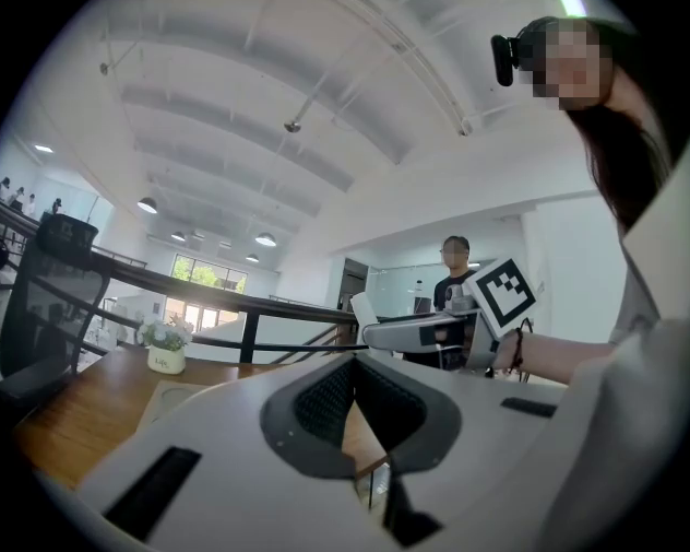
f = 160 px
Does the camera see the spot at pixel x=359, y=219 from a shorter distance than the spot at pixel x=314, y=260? Yes.
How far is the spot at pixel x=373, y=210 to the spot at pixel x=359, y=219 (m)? 0.37 metres.
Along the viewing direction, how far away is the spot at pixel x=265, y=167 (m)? 3.13 metres.
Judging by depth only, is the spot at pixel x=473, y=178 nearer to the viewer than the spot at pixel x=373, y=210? Yes.
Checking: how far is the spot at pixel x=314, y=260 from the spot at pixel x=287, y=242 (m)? 2.24 metres.
